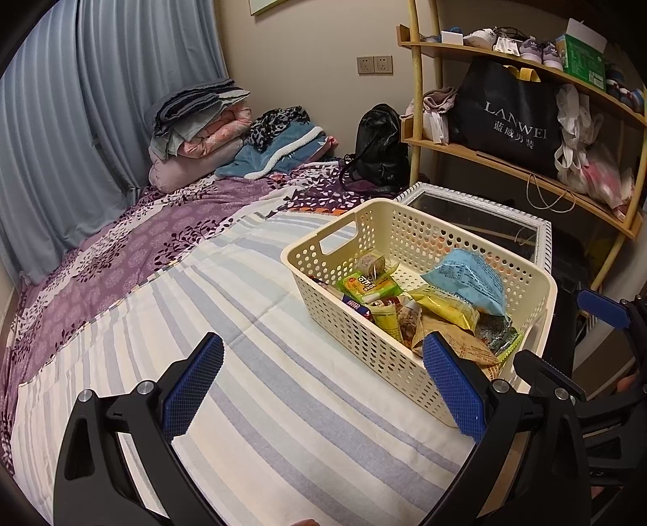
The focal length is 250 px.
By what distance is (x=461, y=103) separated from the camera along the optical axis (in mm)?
505

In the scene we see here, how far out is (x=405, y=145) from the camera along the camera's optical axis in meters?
0.790

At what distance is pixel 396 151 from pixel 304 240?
0.668 metres

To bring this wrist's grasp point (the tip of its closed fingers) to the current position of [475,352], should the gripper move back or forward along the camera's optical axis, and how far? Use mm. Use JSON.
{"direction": "forward", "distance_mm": 26}

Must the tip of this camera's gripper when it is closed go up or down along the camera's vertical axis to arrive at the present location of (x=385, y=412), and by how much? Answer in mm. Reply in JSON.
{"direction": "down", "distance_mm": 120}

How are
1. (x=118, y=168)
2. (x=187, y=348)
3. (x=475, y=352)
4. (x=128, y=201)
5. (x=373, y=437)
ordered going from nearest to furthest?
(x=475, y=352) < (x=373, y=437) < (x=187, y=348) < (x=118, y=168) < (x=128, y=201)

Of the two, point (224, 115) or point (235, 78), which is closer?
point (224, 115)

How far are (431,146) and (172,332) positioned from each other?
0.758 m

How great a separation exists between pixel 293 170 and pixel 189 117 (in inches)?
24.60

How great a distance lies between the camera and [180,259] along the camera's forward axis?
663 millimetres

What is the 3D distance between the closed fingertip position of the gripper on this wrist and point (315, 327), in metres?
0.198

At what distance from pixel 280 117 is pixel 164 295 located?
1.060 metres

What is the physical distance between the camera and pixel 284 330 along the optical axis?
326mm

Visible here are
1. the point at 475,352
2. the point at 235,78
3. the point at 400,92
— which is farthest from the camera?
the point at 235,78

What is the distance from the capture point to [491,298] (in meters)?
0.198

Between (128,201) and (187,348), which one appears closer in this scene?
(187,348)

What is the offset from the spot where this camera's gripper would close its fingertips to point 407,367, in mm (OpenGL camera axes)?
(74, -52, -60)

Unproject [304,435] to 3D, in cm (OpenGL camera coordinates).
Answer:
(-1.7, -17.6, -21.4)

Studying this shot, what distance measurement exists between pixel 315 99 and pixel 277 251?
102.4cm

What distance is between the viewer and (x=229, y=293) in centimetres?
40.2

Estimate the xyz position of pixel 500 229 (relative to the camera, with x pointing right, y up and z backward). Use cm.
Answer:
(41.2, 8.3, -45.8)

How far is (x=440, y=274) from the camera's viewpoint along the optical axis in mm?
241

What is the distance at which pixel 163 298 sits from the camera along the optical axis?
433 millimetres

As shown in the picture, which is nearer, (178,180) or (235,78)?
(178,180)

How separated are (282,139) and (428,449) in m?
1.276

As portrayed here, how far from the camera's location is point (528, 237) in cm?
41.6

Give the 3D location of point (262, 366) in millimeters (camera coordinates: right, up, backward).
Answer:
(-73, -126, -286)
